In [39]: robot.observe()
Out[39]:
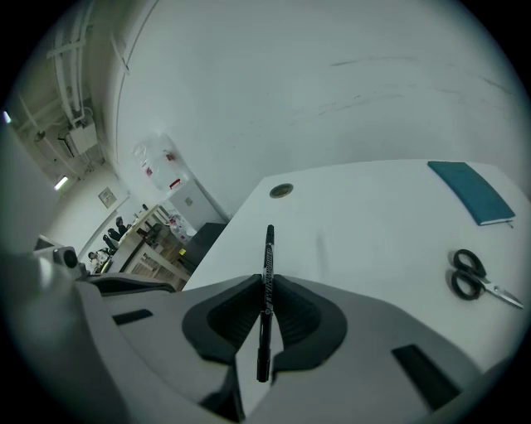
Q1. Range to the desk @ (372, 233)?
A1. 15.0 centimetres

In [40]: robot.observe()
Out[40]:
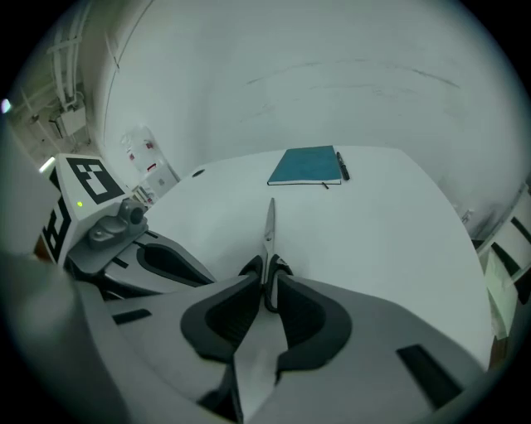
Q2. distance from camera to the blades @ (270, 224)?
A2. 18.6 centimetres

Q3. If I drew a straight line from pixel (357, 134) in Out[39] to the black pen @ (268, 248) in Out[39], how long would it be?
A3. 55.3 centimetres

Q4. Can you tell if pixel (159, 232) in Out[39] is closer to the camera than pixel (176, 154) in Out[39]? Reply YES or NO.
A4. NO

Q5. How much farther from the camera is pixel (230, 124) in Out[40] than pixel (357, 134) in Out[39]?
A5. 23.6 centimetres

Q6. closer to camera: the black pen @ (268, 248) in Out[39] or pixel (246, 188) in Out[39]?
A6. the black pen @ (268, 248) in Out[39]

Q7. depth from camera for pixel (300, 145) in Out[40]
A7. 57.4 centimetres

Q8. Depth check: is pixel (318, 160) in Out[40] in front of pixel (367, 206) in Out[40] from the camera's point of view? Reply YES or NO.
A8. NO

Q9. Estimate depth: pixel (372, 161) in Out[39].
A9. 27.6 centimetres

